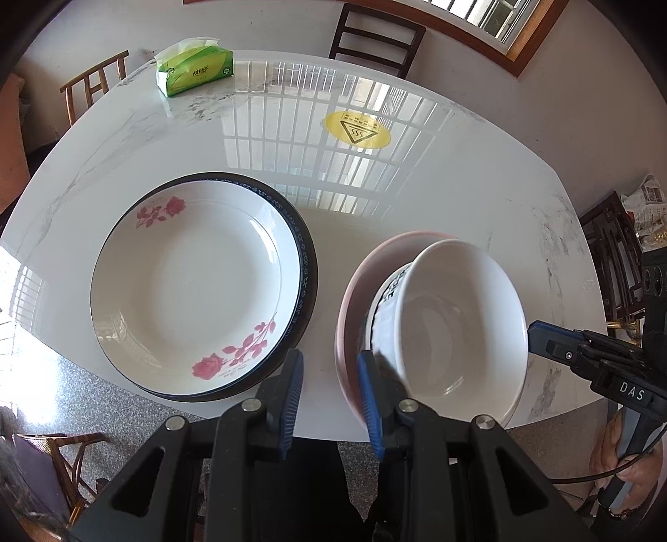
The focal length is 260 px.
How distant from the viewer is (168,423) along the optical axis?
63 millimetres

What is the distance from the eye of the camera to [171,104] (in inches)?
10.88

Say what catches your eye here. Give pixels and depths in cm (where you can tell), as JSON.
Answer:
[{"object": "white marble table", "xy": [479, 166], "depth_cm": 35.6}, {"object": "green tissue pack", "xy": [193, 69]}, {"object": "white rose-patterned plate", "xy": [195, 287], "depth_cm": 18.1}, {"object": "white bowl", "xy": [454, 321], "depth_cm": 18.1}, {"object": "pink bowl", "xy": [354, 300]}, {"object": "yellow warning sticker", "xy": [358, 129], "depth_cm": 31.4}]

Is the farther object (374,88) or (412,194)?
(374,88)

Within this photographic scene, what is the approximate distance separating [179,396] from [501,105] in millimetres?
1523

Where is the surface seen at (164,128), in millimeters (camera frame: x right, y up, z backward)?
(-233, 226, -254)

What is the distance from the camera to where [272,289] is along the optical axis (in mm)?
185

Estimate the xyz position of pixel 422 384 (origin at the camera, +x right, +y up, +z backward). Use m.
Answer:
(0.067, -0.070, -0.168)

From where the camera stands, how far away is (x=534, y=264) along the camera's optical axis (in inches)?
11.88

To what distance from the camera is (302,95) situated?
328 millimetres

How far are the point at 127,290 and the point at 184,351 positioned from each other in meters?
0.071

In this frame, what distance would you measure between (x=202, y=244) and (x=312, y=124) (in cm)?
23.2

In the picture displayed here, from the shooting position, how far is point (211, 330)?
0.563ft

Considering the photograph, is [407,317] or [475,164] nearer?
[407,317]

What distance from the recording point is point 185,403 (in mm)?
163

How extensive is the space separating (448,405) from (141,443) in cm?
102.3

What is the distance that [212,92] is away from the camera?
30.0cm

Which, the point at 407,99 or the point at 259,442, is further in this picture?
the point at 407,99
